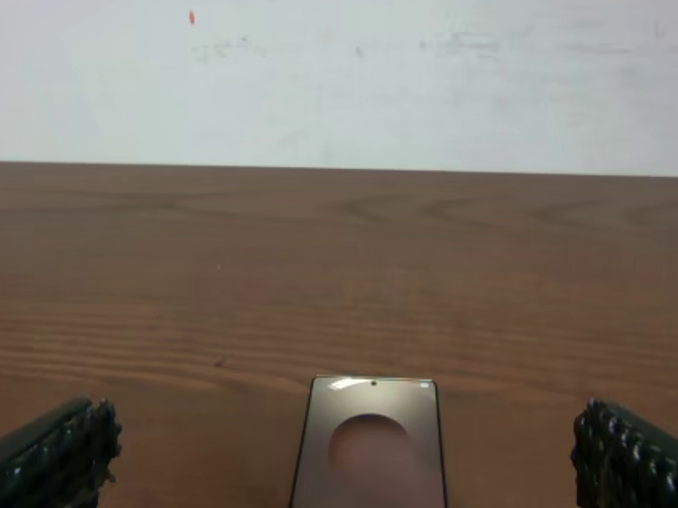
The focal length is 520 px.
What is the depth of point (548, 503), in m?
0.258
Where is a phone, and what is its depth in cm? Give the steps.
Pixel: (368, 484)
Opposite edges: (299, 454), (442, 454)
Apparent size = 442 - 299 = 143 px
Actual size ≈ 7.8 cm
Distance from the camera = focal length × actual size / apparent size = 520 × 7.8 / 143 = 28.4 cm
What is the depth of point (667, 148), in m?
0.603
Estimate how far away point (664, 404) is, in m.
0.313
